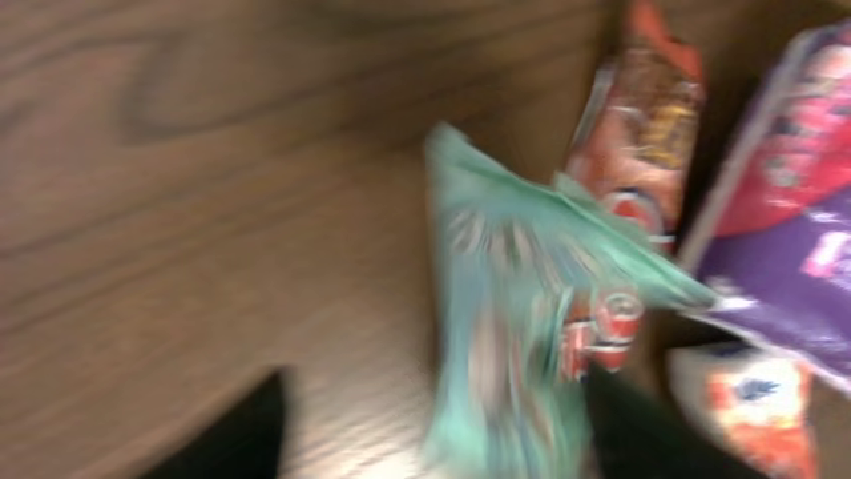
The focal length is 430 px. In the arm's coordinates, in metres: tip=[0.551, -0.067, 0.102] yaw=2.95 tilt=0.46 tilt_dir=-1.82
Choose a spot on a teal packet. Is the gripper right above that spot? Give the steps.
Teal packet: pixel (503, 213)
Where the gripper would land: (415, 318)
Gap right in the picture ≈ 0.038 m
Gap up in the picture ≈ 0.049 m
Picture right, in the arm's axes = (cos(yaw), sin(yaw)) = (cos(2.95), sin(2.95)) = (-0.982, 0.190)
Picture up, in the arm's axes = (-sin(yaw), cos(yaw)) = (-0.190, -0.982)
Move = gap right × picture right + gap up × picture up = 0.038 × (-0.982, 0.190) + 0.049 × (-0.190, -0.982) = (-0.047, -0.041) m
New position = tip + move = (0.551, -0.067) + (-0.047, -0.041) = (0.504, -0.108) m
Distance to move = √((-0.047)² + (-0.041)²) = 0.062 m
Lined up (within 0.02 m)? 0.062 ≥ 0.02, so no
